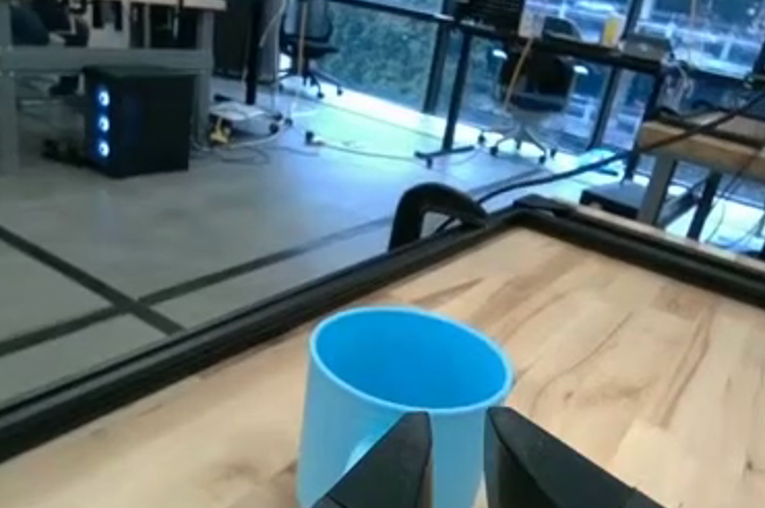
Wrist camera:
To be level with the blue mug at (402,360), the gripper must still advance 20.3 cm.
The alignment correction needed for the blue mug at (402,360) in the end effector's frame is 0.7 cm to the left and 7.3 cm down.
